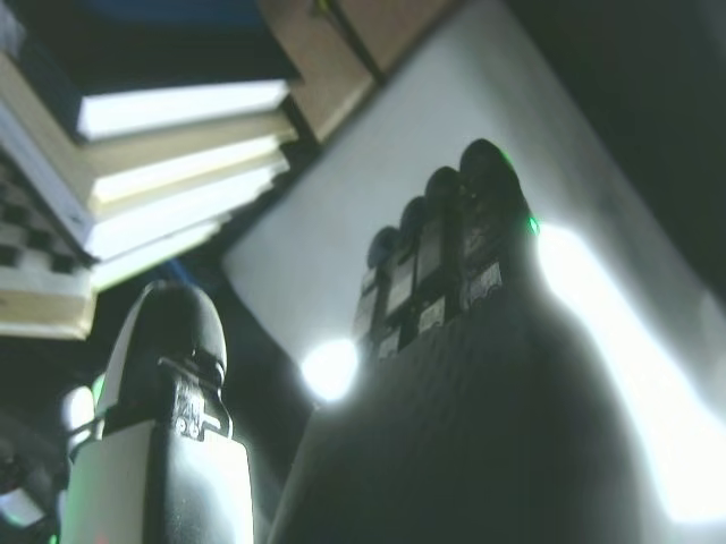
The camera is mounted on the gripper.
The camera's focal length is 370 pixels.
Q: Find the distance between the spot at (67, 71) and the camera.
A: 156 millimetres.
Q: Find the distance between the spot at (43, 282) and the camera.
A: 240 millimetres.
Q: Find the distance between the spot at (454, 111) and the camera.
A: 350 millimetres.
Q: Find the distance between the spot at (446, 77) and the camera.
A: 341 millimetres.
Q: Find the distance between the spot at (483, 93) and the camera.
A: 345 millimetres.
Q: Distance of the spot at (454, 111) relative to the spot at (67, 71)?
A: 288 millimetres.
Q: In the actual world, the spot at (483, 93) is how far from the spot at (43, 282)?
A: 375 millimetres.
